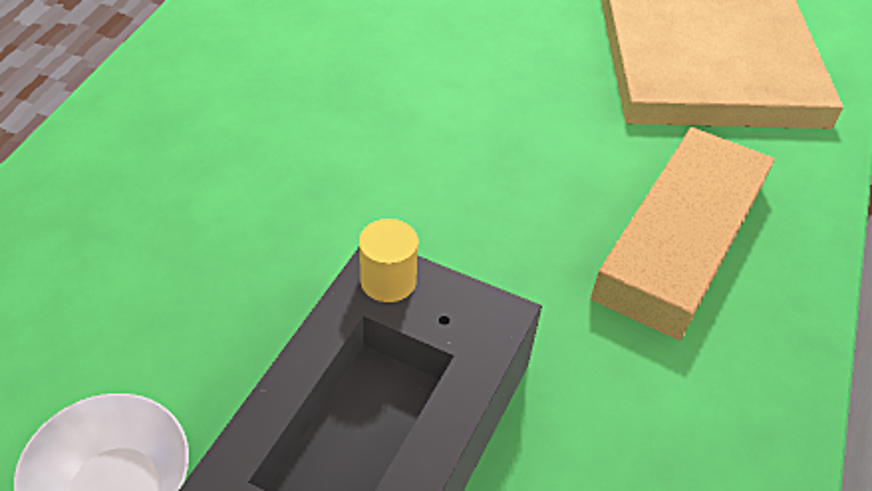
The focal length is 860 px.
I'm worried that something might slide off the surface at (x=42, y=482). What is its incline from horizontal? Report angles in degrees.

50

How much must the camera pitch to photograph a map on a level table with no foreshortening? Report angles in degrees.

42

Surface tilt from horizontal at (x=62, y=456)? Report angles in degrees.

48

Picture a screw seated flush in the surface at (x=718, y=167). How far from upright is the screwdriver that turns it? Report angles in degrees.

0

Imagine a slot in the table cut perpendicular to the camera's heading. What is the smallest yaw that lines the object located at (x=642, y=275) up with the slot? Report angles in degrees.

59

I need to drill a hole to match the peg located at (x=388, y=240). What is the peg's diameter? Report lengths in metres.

0.031

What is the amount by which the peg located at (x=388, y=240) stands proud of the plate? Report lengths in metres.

0.032

